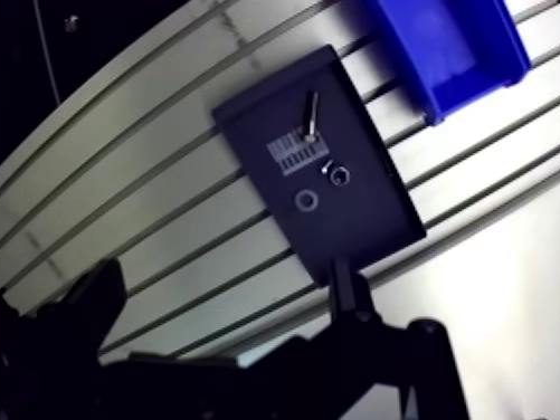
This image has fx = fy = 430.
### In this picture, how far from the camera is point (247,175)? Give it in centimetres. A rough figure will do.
43 centimetres

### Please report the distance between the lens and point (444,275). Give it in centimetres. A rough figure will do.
44 centimetres

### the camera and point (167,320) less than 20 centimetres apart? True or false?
false

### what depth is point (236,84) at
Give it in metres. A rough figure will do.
0.40 metres

